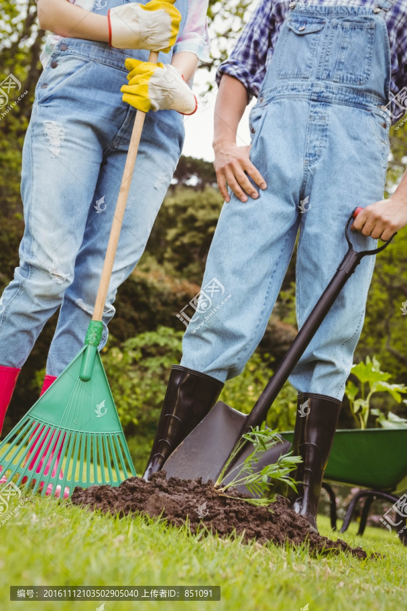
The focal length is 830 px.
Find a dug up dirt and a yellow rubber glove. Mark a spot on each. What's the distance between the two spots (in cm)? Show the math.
Dug up dirt: at (209, 512), depth ≈ 179.5 cm
Yellow rubber glove: at (157, 88), depth ≈ 215.3 cm
Gap across the image ≈ 101.7 cm
Depth gap = 215.3 - 179.5 = 35.8 cm
Total distance = √(gap across the image² + depth gap²) = √(101.7² + 35.8²) = 107.8 cm
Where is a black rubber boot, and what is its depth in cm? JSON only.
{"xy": [312, 449], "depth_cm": 205.3}
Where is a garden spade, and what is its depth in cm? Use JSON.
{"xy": [237, 423], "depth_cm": 208.6}
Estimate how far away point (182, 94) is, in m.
2.231
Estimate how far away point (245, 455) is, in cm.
202.3
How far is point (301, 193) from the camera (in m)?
2.189
